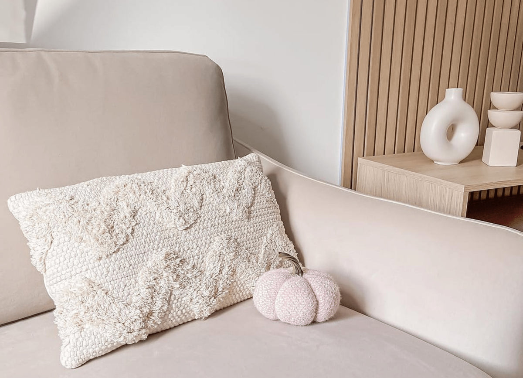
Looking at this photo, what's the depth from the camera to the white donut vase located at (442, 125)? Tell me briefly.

2.16 m, roughly.

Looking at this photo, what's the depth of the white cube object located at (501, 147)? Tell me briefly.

2.20 m, roughly.

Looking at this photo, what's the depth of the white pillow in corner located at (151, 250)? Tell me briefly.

1.49 m, roughly.

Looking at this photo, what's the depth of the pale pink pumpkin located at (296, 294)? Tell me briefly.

1.49 m, roughly.

